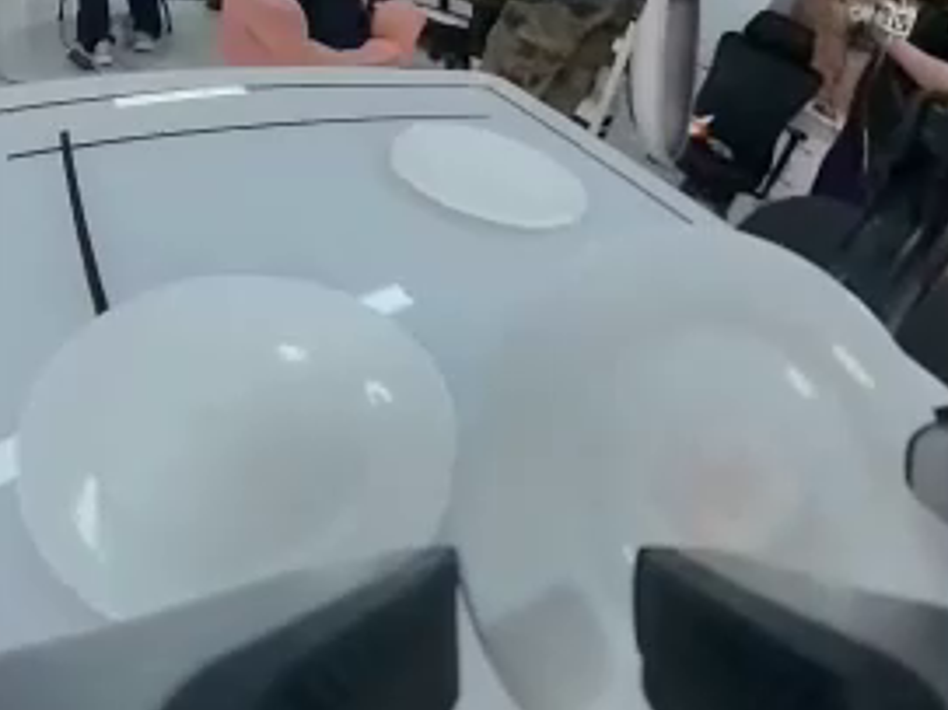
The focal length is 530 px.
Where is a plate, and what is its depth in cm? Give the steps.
Pixel: (467, 169)
Edges: (395, 139), (580, 213)
Apparent size = sqrt((580 - 395)^2 + (213 - 139)^2) = 199 px
True size: about 15.2 cm
Depth = focal length * true size / apparent size = 530 * 15.2 / 199 = 40.5 cm
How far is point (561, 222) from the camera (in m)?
0.37
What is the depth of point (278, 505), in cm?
15.8
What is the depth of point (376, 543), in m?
0.16
